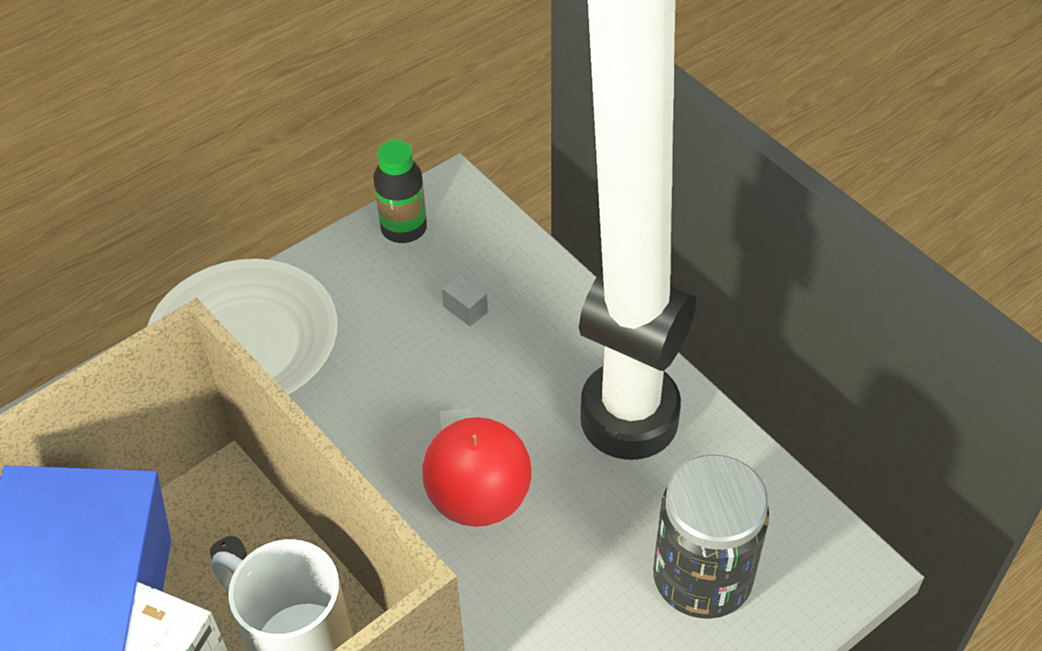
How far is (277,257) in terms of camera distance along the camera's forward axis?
1.240 meters

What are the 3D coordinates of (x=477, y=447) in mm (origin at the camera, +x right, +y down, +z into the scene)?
(-32, 91, 1016)

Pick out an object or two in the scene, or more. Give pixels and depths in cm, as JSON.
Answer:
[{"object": "jar", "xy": [710, 536], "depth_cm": 92.1}, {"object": "bottle", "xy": [400, 193], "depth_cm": 119.7}]

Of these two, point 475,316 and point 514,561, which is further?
point 475,316

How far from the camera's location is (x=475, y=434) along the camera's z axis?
102.3cm

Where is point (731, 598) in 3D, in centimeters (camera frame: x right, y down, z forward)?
(15.2, 19.7, 98.6)

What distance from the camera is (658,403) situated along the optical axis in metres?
1.086

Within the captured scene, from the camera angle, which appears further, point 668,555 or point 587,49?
point 587,49

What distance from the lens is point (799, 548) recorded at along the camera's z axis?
104.6 centimetres

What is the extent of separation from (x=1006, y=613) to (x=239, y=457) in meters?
1.044

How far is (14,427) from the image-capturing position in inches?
36.65

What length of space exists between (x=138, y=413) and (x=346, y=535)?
0.597 ft

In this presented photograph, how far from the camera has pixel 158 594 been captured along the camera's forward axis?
855 mm

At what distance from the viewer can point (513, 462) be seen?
1019 millimetres

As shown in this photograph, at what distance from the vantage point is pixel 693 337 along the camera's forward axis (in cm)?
139.2

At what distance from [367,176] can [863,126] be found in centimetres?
81.0

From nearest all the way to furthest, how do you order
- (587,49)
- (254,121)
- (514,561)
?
(514,561)
(587,49)
(254,121)

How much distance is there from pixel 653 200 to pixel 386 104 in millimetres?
1482
